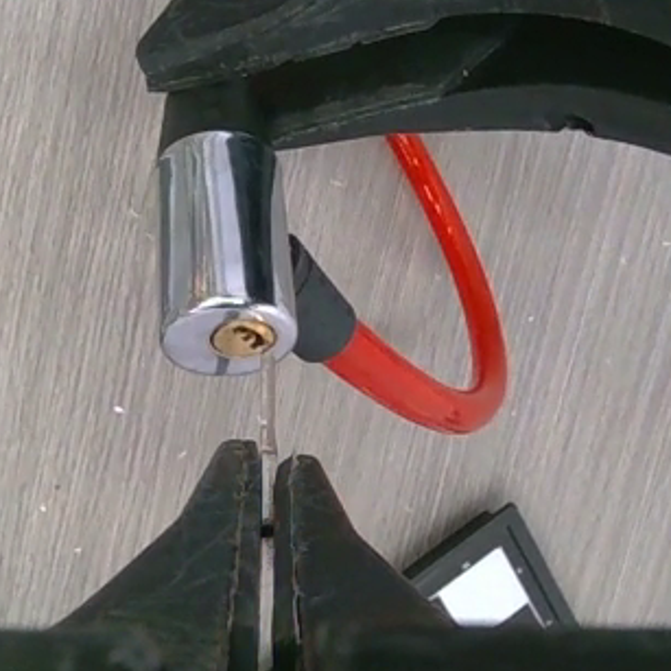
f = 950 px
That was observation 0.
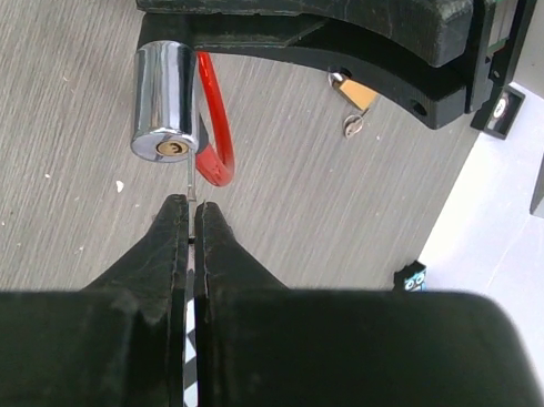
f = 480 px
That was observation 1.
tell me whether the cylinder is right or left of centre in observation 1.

Left

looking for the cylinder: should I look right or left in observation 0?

Left

